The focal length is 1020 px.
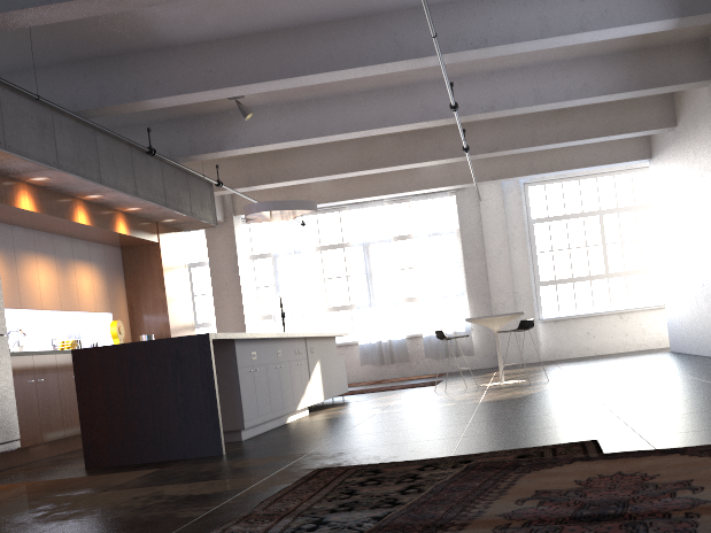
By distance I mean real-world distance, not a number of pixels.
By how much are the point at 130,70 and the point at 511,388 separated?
18.7 ft

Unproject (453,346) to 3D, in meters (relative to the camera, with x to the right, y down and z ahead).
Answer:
(2.03, 1.66, 21.06)

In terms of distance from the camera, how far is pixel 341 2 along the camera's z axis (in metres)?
9.88

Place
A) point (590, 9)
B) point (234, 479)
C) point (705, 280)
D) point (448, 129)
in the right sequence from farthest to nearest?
point (448, 129) > point (705, 280) > point (590, 9) > point (234, 479)

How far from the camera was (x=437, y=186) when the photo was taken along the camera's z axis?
18807 mm

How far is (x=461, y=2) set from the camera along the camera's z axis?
1016 cm

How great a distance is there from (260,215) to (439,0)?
15.5 ft

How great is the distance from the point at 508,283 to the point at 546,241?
1253 millimetres

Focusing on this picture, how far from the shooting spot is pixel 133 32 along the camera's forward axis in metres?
10.1

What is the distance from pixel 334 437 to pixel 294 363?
308 centimetres

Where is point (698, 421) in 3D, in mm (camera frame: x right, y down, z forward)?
(2154, 966, 6265)

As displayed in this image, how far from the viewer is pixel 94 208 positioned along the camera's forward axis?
11.8 metres

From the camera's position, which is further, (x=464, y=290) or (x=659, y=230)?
(x=464, y=290)

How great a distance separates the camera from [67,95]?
35.3 ft

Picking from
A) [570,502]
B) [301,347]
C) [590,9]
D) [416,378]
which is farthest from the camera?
[416,378]

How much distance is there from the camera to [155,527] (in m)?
4.54

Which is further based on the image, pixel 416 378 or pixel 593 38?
pixel 416 378

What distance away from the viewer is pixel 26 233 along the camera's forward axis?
11.3m

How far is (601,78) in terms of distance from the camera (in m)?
12.8

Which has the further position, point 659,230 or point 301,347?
point 659,230

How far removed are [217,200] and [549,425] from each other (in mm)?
12723

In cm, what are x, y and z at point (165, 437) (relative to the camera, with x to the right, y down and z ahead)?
(-149, 134, 795)

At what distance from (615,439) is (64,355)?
6482mm
